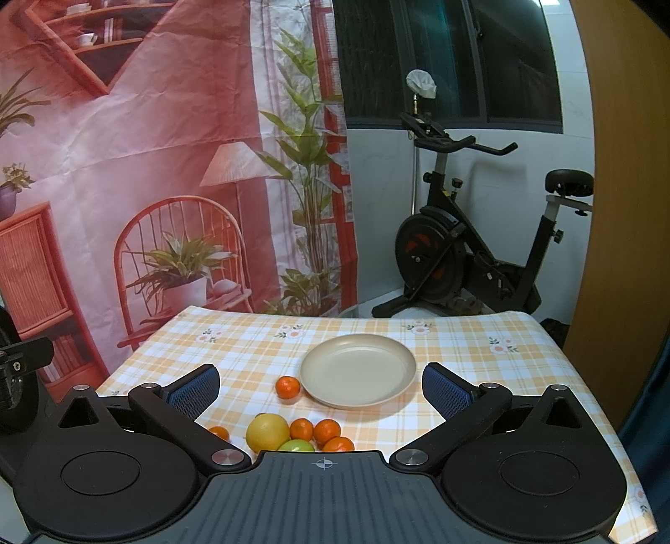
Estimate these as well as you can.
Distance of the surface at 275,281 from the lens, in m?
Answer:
1.09 meters
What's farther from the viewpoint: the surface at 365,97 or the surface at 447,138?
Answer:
the surface at 365,97
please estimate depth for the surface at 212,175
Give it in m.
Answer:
0.82 meters
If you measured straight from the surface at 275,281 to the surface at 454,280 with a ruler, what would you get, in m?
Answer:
0.88 meters
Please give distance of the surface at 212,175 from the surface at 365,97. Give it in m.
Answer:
1.27 meters
